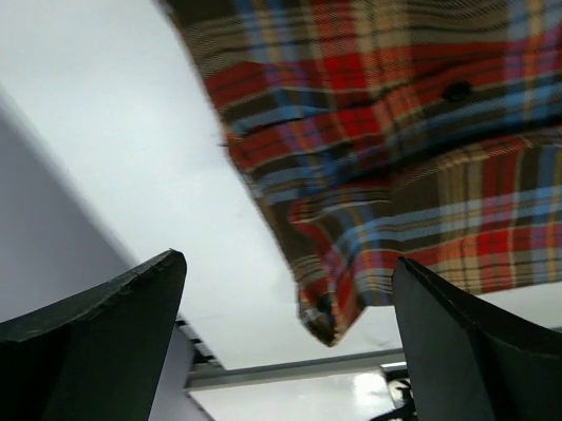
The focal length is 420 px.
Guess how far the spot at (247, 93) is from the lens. about 213 millimeters
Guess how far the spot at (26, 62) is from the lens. about 225 millimeters
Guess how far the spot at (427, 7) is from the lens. about 169 millimeters
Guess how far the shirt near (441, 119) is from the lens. about 211 millimeters
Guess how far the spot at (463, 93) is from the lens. about 199 millimeters
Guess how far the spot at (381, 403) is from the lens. about 400 millimeters
